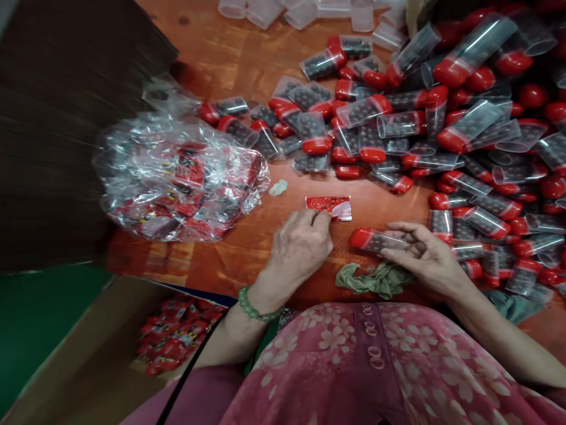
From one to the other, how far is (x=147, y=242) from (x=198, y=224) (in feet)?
0.33

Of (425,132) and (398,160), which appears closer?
(425,132)

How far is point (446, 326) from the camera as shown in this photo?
0.581 feet

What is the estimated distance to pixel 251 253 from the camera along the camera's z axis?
325mm

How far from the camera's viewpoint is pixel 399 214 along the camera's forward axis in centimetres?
26.4

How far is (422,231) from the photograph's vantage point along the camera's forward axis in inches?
7.55

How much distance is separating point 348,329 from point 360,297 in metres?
0.09

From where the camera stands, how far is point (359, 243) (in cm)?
22.3

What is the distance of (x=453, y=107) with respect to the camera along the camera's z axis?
0.19 m

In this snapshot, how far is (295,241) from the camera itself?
0.22 metres

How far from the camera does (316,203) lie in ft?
0.96

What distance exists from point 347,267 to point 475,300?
164 mm

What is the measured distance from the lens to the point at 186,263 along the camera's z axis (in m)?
0.35

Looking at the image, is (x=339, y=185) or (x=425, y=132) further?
(x=339, y=185)

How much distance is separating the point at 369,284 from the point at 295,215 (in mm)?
167

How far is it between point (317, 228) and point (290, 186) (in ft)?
0.40

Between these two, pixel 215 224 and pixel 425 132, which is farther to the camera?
pixel 215 224

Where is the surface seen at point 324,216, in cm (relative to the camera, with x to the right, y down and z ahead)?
(5.3, 0.6, 24.5)

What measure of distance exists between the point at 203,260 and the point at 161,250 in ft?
0.22

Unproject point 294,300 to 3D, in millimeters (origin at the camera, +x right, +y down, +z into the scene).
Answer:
(19, 185, 309)

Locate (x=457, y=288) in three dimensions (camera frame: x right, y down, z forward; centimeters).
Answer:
(18.2, 10.9, 15.8)
